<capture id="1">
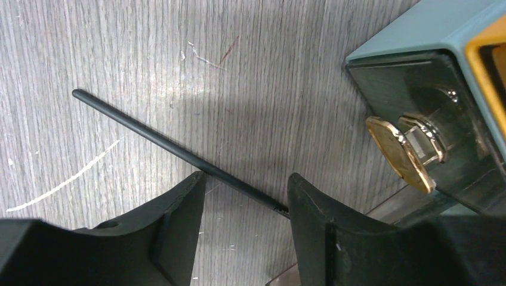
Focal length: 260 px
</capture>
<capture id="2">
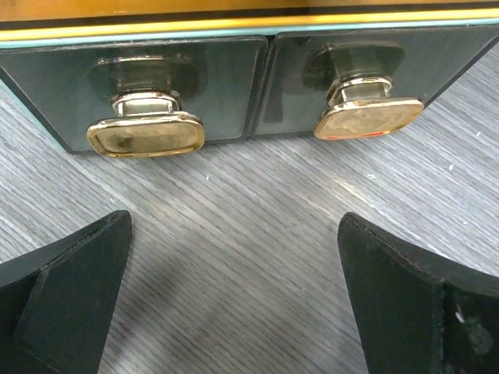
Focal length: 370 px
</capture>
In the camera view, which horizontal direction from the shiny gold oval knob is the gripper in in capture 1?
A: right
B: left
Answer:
B
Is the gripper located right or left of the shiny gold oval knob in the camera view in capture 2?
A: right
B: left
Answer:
A
